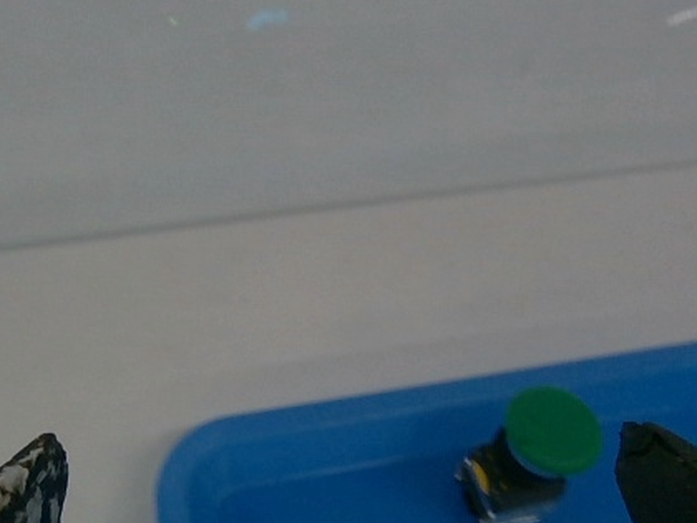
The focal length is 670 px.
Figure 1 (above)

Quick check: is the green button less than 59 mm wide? Yes
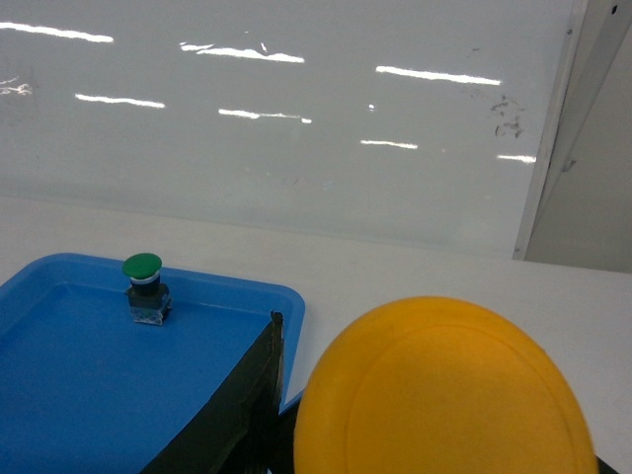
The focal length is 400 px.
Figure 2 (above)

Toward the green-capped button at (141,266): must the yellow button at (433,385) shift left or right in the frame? left
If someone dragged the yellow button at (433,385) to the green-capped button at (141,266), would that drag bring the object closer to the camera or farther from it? farther
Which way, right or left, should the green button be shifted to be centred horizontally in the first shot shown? left
